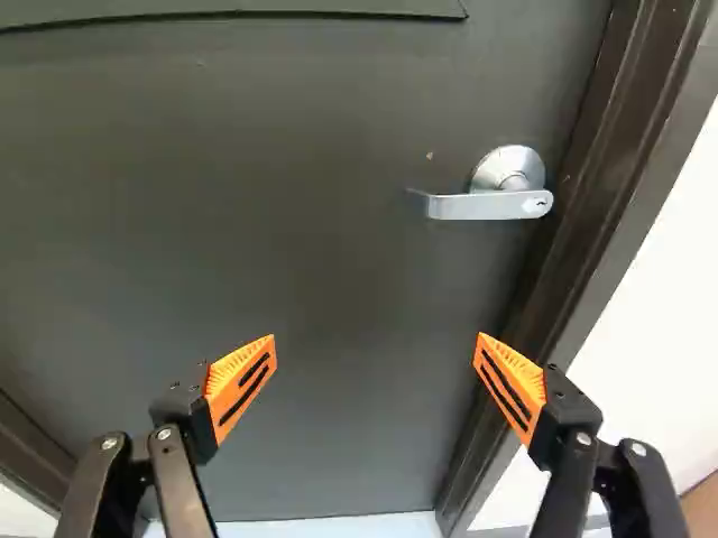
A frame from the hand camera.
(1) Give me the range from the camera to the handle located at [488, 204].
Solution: 26.1 cm
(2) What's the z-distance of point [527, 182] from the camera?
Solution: 29.8 cm
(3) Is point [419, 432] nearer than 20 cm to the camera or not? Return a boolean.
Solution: false
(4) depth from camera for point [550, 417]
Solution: 11.0 cm
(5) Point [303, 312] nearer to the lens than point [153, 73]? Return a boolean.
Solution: false
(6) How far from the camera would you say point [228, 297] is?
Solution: 37.0 cm
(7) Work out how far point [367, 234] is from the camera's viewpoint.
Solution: 33.8 cm
